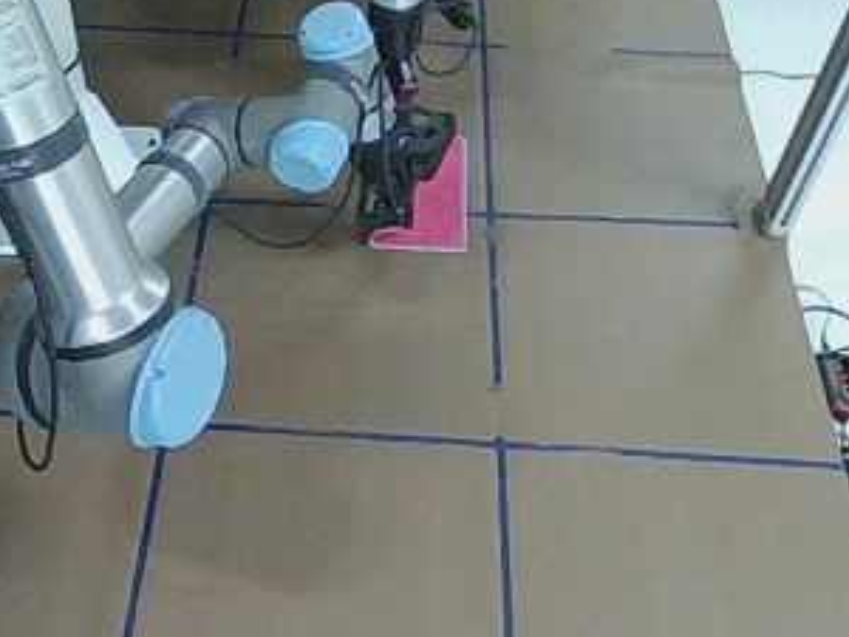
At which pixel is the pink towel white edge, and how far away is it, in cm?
(440, 225), 143.5 cm
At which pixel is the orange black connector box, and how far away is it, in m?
(844, 372), 1.381 m
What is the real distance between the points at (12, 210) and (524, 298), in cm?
80.4
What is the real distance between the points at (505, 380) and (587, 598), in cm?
30.8
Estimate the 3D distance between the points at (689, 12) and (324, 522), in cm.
119.3
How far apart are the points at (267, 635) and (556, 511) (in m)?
0.359
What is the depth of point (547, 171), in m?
1.522
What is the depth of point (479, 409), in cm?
127.0
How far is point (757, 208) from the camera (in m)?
1.447
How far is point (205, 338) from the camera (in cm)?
85.3
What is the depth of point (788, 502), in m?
1.193
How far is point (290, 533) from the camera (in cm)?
116.9
